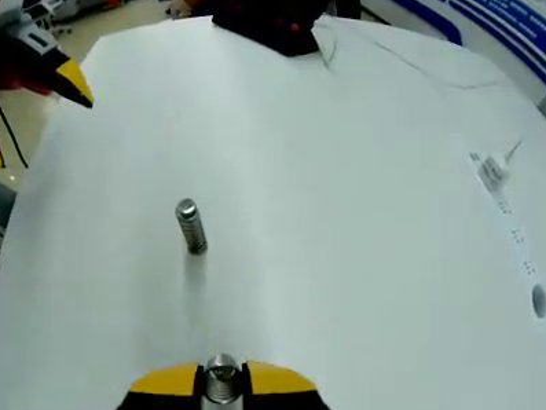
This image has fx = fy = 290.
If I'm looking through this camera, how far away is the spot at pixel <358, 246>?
24.0 cm.
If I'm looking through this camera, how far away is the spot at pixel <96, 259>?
20.8 cm.
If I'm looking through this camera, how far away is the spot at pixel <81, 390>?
14.5 cm.
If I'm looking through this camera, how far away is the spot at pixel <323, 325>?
20.0 cm.
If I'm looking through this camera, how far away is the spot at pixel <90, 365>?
15.8 cm.
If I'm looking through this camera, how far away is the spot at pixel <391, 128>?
34.2 cm.
